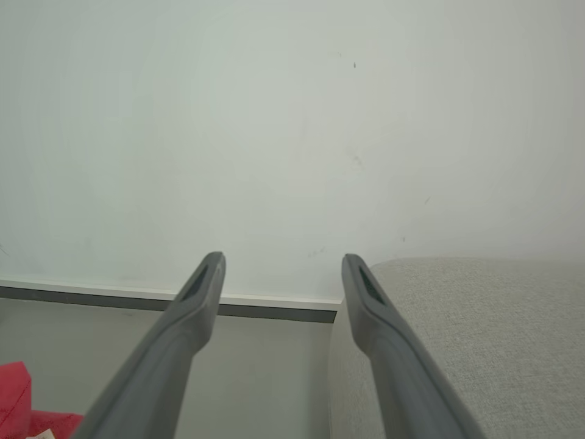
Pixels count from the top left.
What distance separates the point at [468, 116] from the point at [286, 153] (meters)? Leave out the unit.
0.350
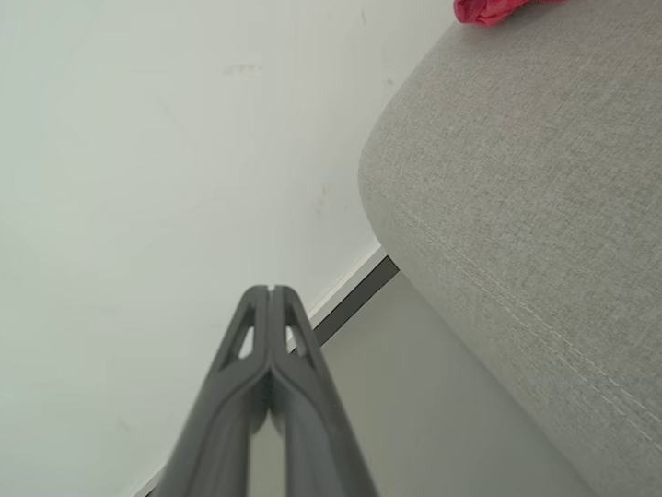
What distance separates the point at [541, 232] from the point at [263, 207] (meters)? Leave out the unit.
0.508
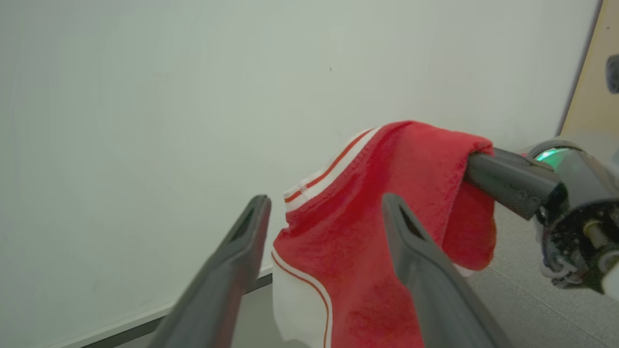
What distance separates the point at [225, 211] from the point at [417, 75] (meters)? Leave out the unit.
0.678
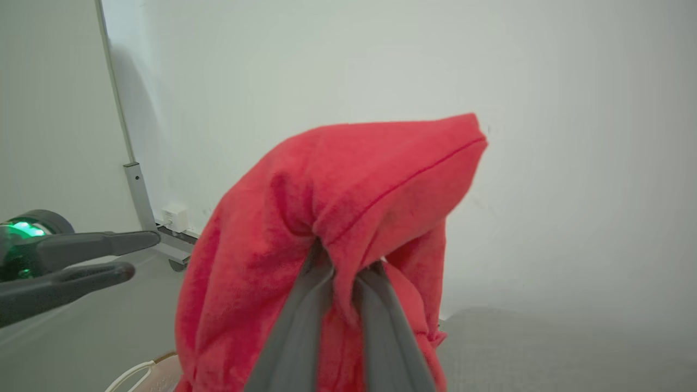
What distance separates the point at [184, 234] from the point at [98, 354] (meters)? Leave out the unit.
0.495
